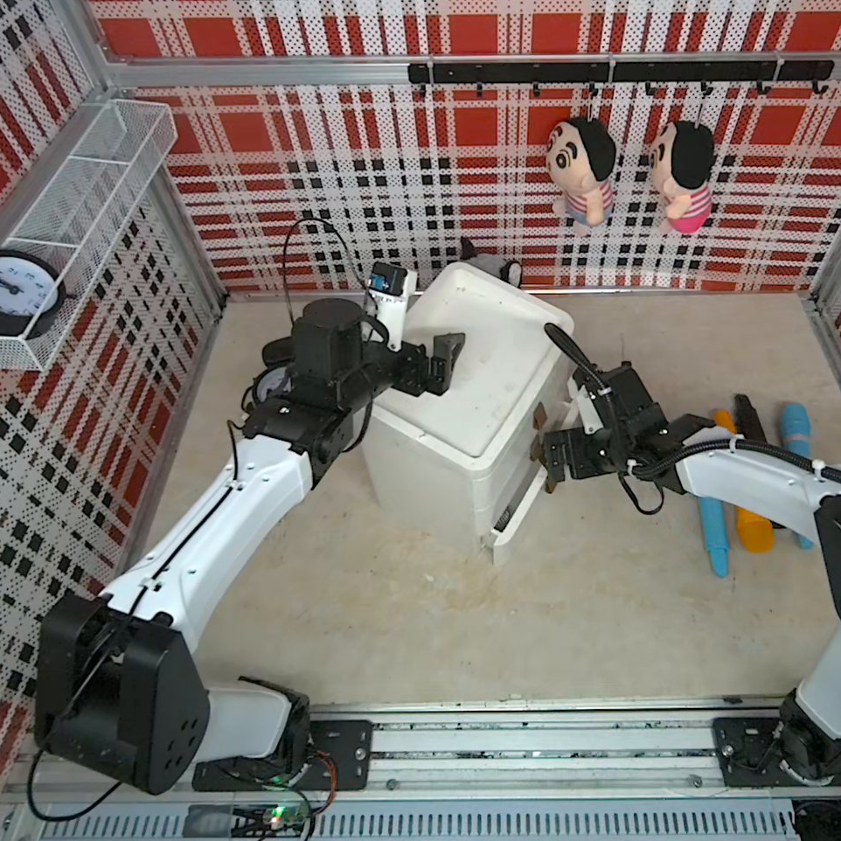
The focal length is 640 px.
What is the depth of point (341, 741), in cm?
75.3
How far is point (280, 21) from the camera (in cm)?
87.6
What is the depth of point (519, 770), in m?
0.739
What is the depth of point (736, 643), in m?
0.832
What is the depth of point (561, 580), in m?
0.893
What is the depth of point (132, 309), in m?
1.011
